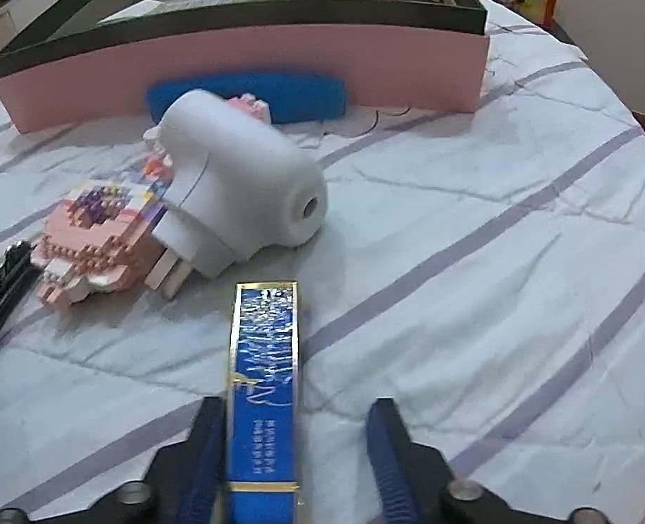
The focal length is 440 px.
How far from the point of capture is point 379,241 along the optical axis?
0.157 m

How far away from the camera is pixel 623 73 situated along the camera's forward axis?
4.142 feet

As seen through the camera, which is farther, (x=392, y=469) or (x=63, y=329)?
(x=63, y=329)

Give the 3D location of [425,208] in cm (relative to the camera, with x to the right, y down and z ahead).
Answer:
(4.0, -2.1, 16.6)

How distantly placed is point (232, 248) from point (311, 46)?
11.4cm

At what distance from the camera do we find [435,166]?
18.2 cm

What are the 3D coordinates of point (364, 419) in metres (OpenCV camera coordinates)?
(0.012, 0.044, 0.117)

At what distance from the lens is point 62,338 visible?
0.446 ft

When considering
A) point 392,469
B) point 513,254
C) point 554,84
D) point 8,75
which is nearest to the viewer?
point 392,469

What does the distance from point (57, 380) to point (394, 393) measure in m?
0.112

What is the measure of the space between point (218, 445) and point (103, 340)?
2.51 inches

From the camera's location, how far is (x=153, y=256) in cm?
14.7

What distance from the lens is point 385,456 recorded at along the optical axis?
0.095 metres

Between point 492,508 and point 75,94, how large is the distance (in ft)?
0.865

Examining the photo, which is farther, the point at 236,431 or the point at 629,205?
the point at 629,205

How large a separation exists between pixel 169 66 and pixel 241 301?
144 mm

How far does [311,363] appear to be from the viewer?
12.9 centimetres

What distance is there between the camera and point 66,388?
0.124 m

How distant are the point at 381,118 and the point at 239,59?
7.5 centimetres

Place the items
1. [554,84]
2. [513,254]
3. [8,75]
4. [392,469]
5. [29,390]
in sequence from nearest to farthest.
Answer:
1. [392,469]
2. [29,390]
3. [513,254]
4. [8,75]
5. [554,84]

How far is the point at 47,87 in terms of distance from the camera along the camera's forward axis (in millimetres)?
202

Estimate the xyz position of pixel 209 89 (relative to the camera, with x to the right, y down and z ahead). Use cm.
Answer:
(-5.4, -8.6, 19.9)

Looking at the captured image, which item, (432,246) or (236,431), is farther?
(432,246)
